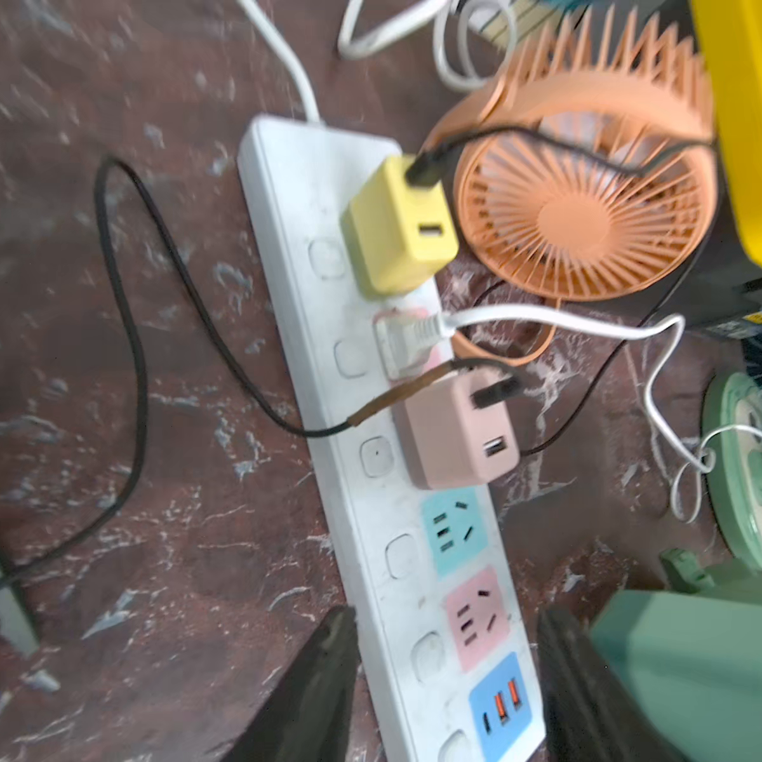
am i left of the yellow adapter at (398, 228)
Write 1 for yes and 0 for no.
0
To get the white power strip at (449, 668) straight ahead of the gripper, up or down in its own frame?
down
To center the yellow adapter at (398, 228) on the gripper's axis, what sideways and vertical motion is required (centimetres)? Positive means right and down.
-1.8, -6.2
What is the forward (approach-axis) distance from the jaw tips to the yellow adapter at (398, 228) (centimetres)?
10.9
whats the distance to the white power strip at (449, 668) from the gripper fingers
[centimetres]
12.0
